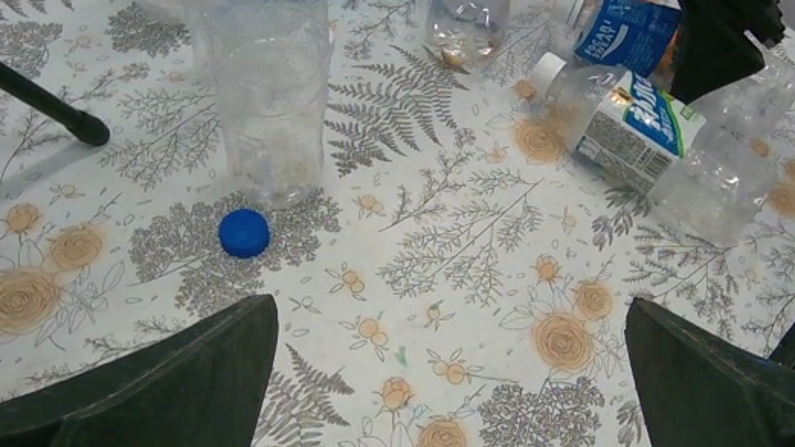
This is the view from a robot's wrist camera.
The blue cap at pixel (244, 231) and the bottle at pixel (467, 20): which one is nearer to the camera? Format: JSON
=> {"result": "blue cap"}
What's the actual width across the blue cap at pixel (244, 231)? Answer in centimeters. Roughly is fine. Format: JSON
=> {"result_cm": 3}
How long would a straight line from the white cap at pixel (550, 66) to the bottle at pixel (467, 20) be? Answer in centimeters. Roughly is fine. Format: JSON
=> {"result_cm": 8}
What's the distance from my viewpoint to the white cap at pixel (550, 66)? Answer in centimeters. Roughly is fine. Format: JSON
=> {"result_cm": 46}
